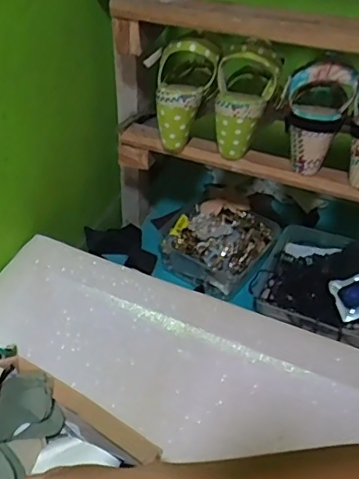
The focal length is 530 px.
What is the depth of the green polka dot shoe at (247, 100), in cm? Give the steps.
Edge pixels: (257, 40), (224, 158)
Physical size across the view ≈ 16.2 cm
Size in the image = sqrt((257 - 224)^2 + (158 - 40)^2) = 123 px
Distance from the camera = focal length * physical size / size in the image = 530 * 16.2 / 123 = 69.8 cm
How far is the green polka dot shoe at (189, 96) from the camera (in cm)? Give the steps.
Edge pixels: (194, 36), (171, 152)
Physical size across the view ≈ 16.1 cm
Size in the image = sqrt((194 - 171)^2 + (152 - 36)^2) = 118 px
Distance from the camera = focal length * physical size / size in the image = 530 * 16.1 / 118 = 72.3 cm
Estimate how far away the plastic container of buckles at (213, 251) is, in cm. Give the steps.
Edge pixels: (256, 214), (200, 293)
Physical size across the view ≈ 16.6 cm
Size in the image = sqrt((256 - 200)^2 + (293 - 214)^2) = 97 px
Distance from the camera = focal length * physical size / size in the image = 530 * 16.6 / 97 = 90.7 cm
